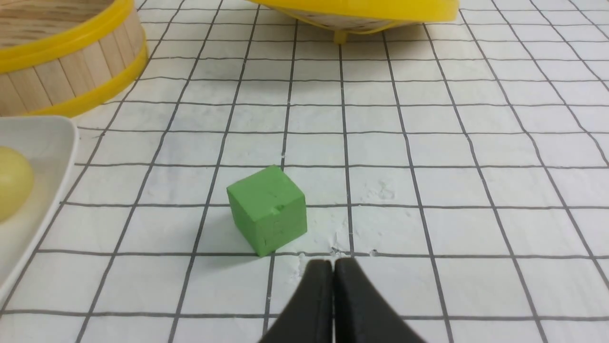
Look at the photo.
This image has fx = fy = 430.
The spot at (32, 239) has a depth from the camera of 9.9 inches.
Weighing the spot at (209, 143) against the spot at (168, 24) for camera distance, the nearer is the spot at (209, 143).
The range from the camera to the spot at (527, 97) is 15.3 inches.
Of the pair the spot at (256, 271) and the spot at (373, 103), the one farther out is the spot at (373, 103).
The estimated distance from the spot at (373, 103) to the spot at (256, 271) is 7.7 inches.
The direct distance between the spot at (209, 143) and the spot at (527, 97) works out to 11.1 inches.
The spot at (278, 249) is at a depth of 10.6 inches.
